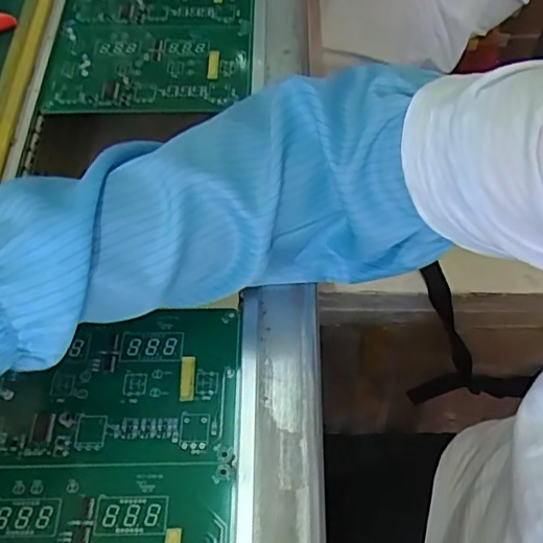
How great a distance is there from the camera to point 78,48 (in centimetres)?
57.9

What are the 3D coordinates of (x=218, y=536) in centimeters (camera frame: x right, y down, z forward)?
(-2.9, 14.6, 31.9)

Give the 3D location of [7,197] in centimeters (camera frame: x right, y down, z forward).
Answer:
(-12.9, -3.6, 30.1)

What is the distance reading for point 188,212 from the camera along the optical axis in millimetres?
307

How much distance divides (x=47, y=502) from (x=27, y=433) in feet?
0.15

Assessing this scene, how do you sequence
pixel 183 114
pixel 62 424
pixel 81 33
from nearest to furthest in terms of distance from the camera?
pixel 62 424
pixel 183 114
pixel 81 33

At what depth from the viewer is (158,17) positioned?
0.60 metres

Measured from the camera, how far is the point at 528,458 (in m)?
0.30

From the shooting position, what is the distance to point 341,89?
344 millimetres

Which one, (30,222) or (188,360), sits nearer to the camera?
(30,222)

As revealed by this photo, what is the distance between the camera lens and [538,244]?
0.28 metres

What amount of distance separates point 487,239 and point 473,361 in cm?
54.0

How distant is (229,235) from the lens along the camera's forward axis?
32.7 centimetres

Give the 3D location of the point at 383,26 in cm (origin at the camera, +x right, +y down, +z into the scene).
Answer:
(20.9, -45.2, 110.0)

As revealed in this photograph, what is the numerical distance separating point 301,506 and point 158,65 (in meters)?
0.42

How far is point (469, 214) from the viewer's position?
28.9 centimetres

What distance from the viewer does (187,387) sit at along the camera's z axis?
0.37 meters

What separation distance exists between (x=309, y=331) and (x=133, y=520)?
0.498ft

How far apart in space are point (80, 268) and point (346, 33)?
3.082 feet

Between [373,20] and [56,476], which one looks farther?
[373,20]

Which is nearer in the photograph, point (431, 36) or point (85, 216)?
point (85, 216)

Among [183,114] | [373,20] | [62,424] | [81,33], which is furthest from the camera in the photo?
[373,20]

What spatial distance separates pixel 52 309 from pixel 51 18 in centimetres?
42.5
